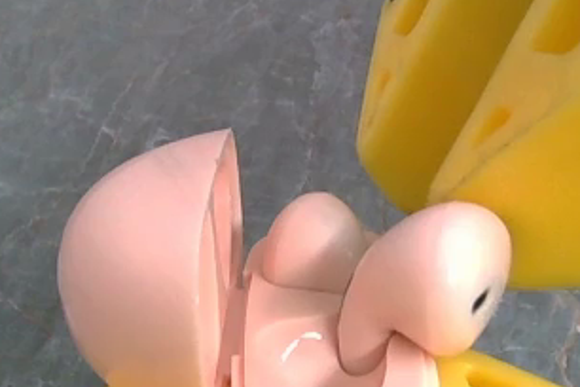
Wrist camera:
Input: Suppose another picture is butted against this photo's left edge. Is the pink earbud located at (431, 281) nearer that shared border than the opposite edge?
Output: no
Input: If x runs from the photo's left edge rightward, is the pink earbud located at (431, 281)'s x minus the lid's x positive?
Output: yes
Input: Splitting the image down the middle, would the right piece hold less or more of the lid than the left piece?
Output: less
